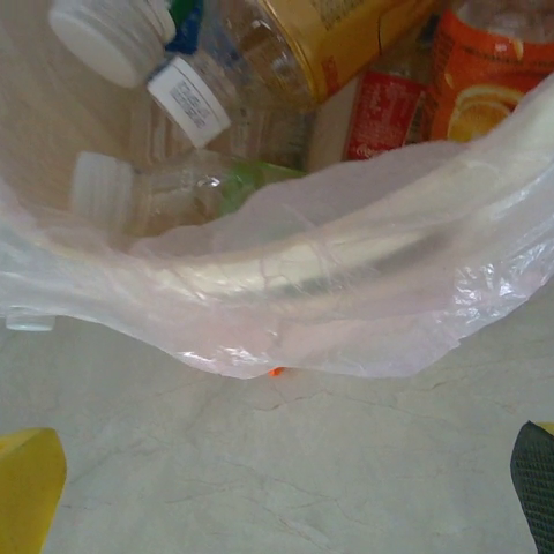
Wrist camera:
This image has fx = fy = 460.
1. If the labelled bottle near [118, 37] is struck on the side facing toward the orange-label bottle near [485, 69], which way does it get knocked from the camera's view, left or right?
left
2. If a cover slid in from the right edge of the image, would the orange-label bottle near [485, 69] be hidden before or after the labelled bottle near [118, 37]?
before
